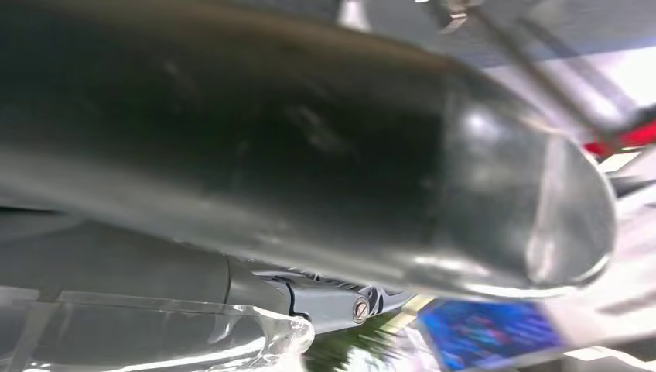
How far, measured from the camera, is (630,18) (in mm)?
2231
